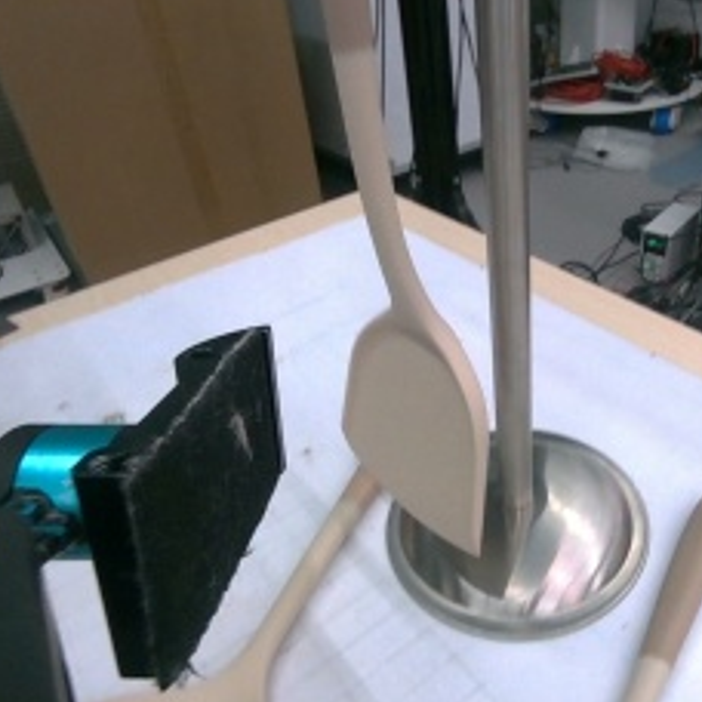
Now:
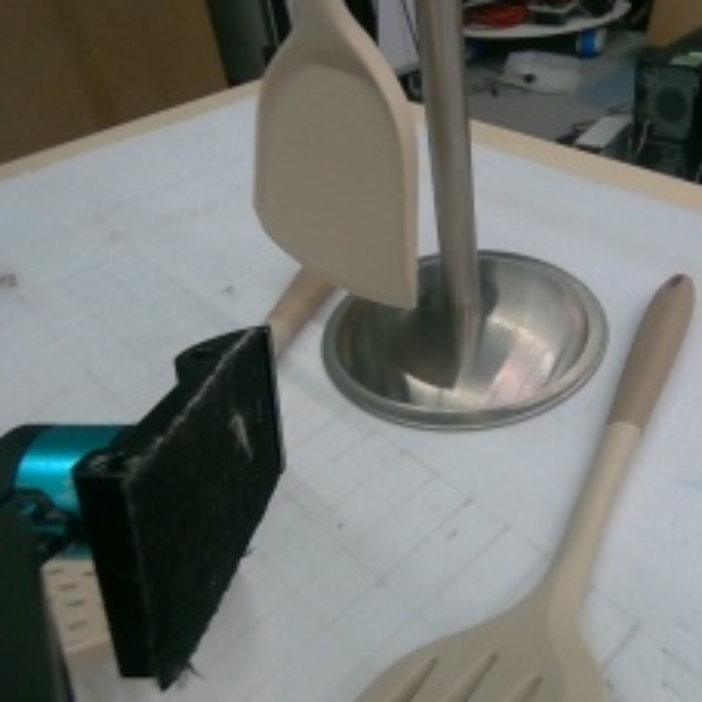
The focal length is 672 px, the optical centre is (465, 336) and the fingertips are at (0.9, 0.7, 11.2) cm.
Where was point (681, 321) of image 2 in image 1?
out of view
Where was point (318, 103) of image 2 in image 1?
[397, 367]
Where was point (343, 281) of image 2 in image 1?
[413, 507]
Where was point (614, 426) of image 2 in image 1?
[645, 661]
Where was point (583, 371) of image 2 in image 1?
[622, 584]
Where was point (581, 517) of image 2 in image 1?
out of view
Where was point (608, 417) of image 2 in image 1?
[640, 646]
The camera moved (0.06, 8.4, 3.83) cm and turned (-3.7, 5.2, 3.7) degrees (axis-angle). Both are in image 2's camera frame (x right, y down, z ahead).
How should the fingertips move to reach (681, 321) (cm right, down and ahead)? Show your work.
Same point in image 1: out of view, so can't triangulate
Depth: about 32.0 cm
Right of the camera = (x - centre x) * depth / focal length = (681 - 465) * 32.0 / 672 = 10.3 cm
Down from the camera = (y - centre y) * depth / focal length = (321 - 336) * 32.0 / 672 = -0.7 cm
Offset = (right, down, depth) - fingertips = (10.3, -0.7, 32.0) - (0.9, 0.7, 11.2) = (9.4, -1.4, 20.8) cm
Between the fingers? no
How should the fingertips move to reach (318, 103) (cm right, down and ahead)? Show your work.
Same point in image 1: (397, 367)
Lens distortion: small
Without the rotation = (397, 367) rotated by (3.7, -5.2, -3.7) degrees = (336, 330)
Disparity in y = 330 - 103 = 227 px
Pixels from centre = 330 - 336 = -6 px
Depth = (focal length * move down - pixels from centre * move ahead) / disparity = (672 * 8.4 - (-6) * 3.83) / 227 = (5644.8 - (-22.98)) / 227 = 5667.78 / 227 = 25.0 cm
Right of the camera = (x - centre x) * depth / focal length = (318 - 465) * 25.0 / 672 = -5.5 cm
Down from the camera = (y - centre y) * depth / focal length = (103 - 336) * 25.0 / 672 = -8.7 cm
Offset = (right, down, depth) - fingertips = (-5.5, -8.7, 25.0) - (0.9, 0.7, 11.2) = (-6.4, -9.4, 13.8) cm
Between the fingers? no
